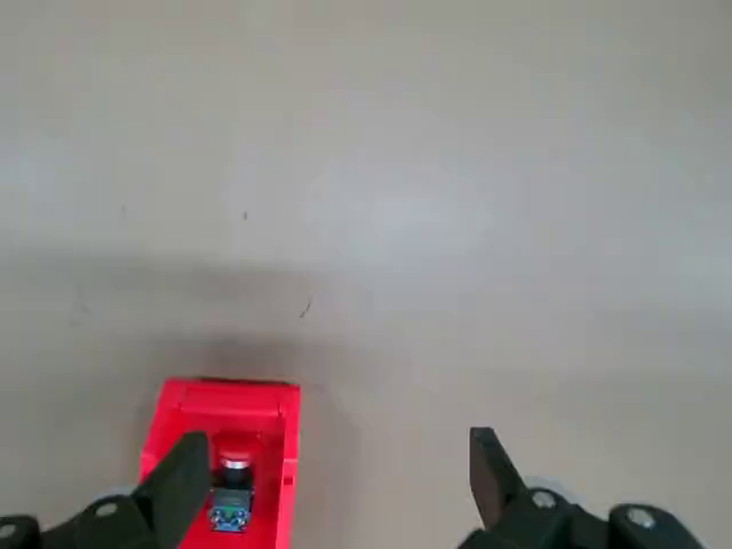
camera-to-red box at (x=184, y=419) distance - 36.7 cm
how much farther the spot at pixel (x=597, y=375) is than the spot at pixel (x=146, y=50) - 6.8 cm
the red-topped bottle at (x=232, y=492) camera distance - 39.4 cm
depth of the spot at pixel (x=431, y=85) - 40.7 cm
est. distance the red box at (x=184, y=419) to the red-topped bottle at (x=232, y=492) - 8.6 cm
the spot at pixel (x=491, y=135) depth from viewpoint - 41.6 cm
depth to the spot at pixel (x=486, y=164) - 41.8 cm
